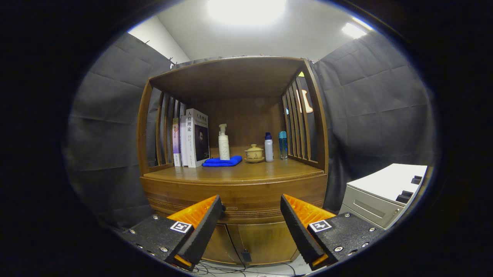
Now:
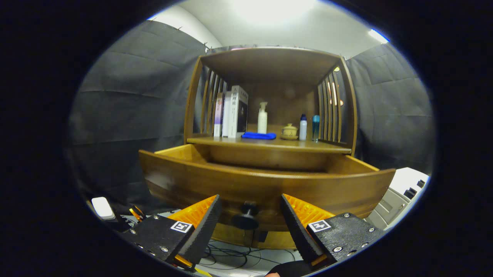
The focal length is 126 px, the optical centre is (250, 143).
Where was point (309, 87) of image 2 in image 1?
[272, 100]
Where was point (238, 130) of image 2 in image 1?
[199, 159]
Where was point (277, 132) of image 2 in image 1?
[242, 155]
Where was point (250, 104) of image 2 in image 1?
[211, 126]
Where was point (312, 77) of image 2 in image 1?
[275, 88]
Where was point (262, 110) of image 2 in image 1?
[222, 134]
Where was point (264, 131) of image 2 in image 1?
[227, 156]
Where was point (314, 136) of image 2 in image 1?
[283, 154]
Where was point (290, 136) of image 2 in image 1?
[255, 159]
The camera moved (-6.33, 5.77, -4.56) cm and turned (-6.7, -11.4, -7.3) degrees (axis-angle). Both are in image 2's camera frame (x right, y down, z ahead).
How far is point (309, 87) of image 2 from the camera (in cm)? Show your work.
Same point in image 1: (272, 100)
Lens distortion: too large to triangulate
Depth ≈ 60.6 cm
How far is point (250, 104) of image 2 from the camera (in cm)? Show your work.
Same point in image 1: (211, 126)
Lens distortion: too large to triangulate
Depth ≈ 69.2 cm
